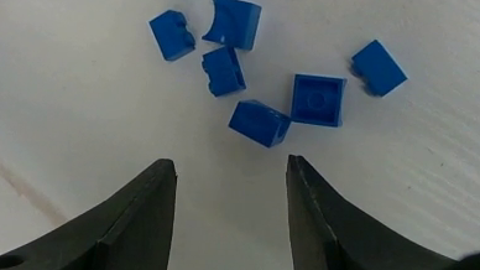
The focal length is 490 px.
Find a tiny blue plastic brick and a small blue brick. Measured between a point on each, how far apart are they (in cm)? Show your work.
Tiny blue plastic brick: at (317, 95), depth ≈ 15.9 cm
Small blue brick: at (168, 27), depth ≈ 17.6 cm
Offset in the image plane ≈ 5.7 cm
Depth offset = 17.6 - 15.9 = 1.7 cm
Distance = sqrt(offset in the image plane^2 + depth offset^2) = sqrt(5.7^2 + 1.7^2) = 5.9 cm
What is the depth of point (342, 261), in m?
0.072
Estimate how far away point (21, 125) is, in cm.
21.0
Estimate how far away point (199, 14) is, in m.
0.178
